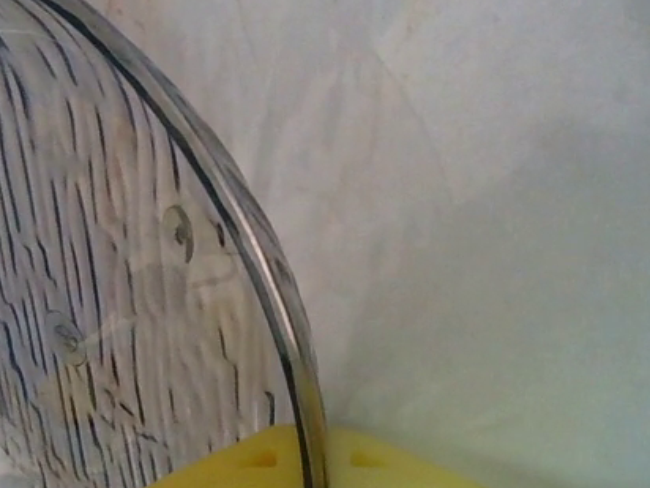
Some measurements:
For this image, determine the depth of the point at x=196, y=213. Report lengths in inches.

3.6 inches.

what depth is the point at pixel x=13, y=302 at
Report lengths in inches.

5.0 inches.

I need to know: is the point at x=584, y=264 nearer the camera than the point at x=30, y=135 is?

Yep.

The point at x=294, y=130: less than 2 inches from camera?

Nope.

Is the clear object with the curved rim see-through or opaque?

It appears to be see-through.

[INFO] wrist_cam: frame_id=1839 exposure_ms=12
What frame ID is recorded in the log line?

Frame ID 1839

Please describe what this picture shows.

The picture shows part of a clear, round-edged object with dark wavy streaks on the left, a pale, plain surface on the right, and yellow pieces at the bottom edge that are probably the gripper's fingers.

